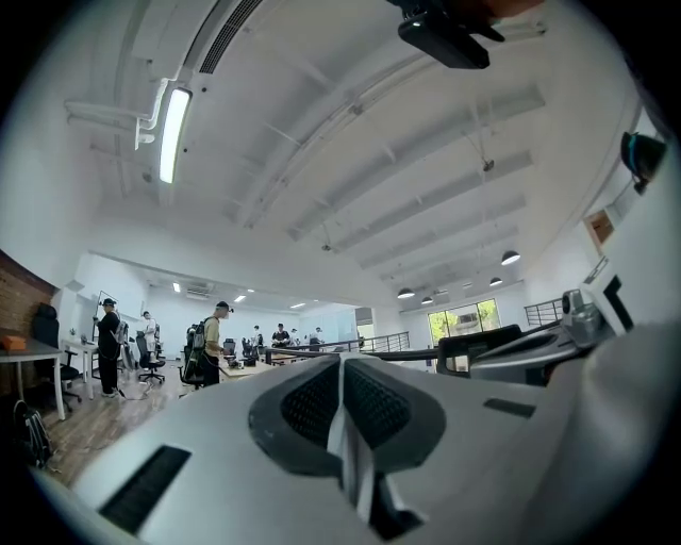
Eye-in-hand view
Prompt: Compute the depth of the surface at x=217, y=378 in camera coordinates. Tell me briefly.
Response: The surface at x=217, y=378 is at a depth of 1.788 m.

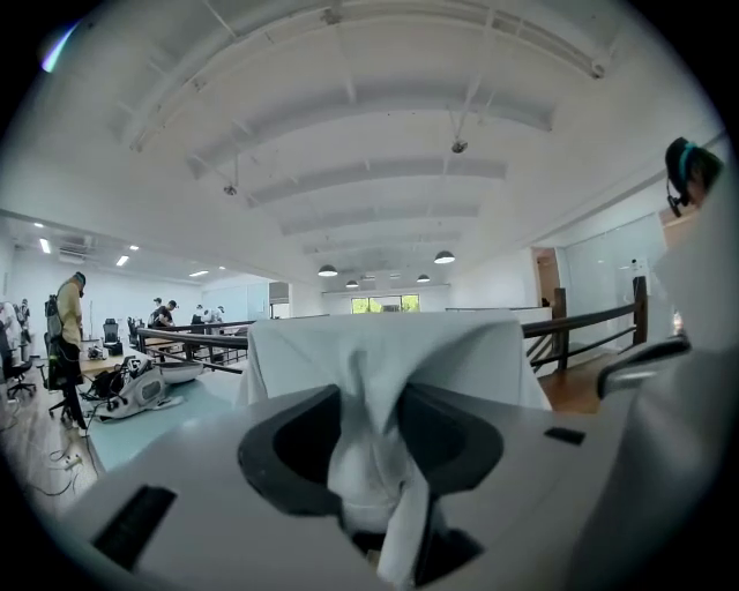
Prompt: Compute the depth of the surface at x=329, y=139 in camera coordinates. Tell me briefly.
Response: The surface at x=329, y=139 is at a depth of 2.195 m.

